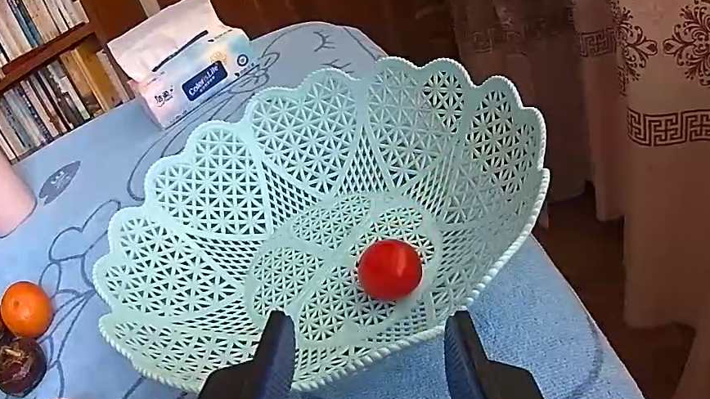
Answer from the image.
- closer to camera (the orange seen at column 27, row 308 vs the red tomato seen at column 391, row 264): the red tomato
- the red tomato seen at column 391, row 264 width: 27 mm
